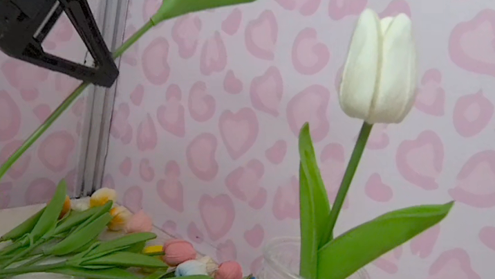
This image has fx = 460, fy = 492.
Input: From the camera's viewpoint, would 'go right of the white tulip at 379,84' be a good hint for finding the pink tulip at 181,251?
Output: no
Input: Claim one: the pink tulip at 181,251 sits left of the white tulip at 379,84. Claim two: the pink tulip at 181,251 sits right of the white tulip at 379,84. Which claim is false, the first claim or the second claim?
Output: the second claim
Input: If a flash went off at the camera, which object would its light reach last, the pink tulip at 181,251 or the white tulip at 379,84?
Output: the pink tulip
